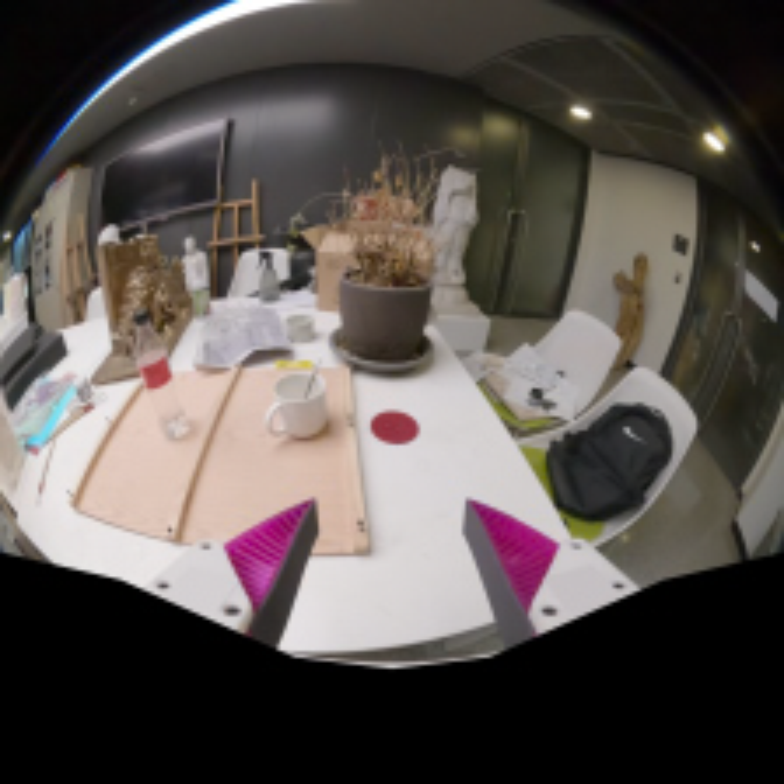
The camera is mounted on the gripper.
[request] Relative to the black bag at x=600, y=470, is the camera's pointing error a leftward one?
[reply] Yes.
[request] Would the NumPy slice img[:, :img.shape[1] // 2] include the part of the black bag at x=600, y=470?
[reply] No.
